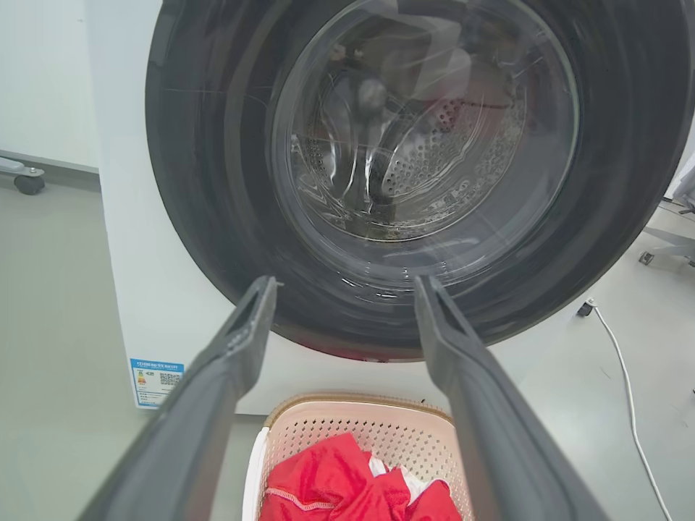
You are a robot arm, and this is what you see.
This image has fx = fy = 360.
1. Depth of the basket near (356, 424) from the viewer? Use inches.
It's roughly 20 in from the lens.
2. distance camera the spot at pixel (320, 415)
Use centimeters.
Depth: 48 cm.
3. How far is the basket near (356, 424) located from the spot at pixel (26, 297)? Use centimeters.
About 67 cm, straight-line.
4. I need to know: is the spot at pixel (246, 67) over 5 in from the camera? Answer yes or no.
Yes
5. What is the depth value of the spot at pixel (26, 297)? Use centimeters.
About 65 cm.
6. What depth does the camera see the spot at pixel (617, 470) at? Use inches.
Its depth is about 28 in.
